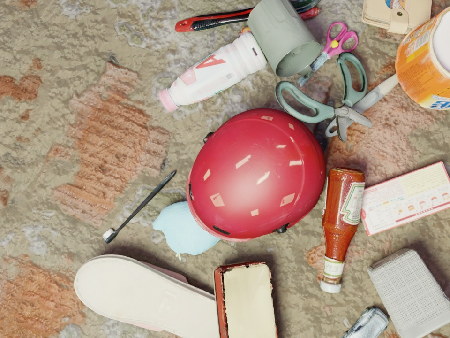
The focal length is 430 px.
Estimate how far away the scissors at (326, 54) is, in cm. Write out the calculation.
Opposite edges: (340, 21), (301, 86)
Physical size across the line of sight ≈ 13.4 cm
Apparent size = sqrt((340 - 301)^2 + (86 - 21)^2) = 76 px
Depth = focal length * physical size / apparent size = 430 * 13.4 / 76 = 75.8 cm
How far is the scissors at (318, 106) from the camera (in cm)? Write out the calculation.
Opposite edges: (282, 107), (364, 69)
Physical size across the line of sight ≈ 14.8 cm
Apparent size = sqrt((364 - 282)^2 + (107 - 69)^2) = 90 px
Depth = focal length * physical size / apparent size = 430 * 14.8 / 90 = 70.7 cm
